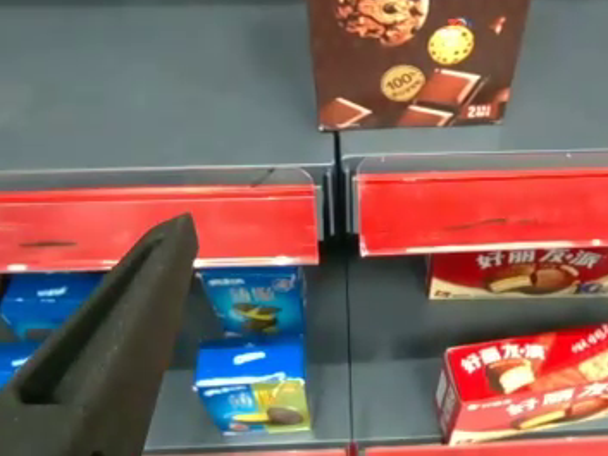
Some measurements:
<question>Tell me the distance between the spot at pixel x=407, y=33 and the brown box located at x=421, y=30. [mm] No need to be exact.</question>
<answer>6</answer>
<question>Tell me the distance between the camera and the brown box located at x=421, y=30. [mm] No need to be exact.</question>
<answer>247</answer>
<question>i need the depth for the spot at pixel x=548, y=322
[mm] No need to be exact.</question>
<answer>643</answer>
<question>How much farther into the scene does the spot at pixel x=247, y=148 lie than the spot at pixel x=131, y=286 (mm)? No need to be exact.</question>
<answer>174</answer>
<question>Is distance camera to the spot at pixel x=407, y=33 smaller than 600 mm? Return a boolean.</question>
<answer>True</answer>
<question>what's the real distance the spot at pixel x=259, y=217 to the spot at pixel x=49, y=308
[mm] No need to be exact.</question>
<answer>377</answer>
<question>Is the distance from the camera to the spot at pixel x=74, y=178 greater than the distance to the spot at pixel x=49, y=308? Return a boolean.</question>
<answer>False</answer>
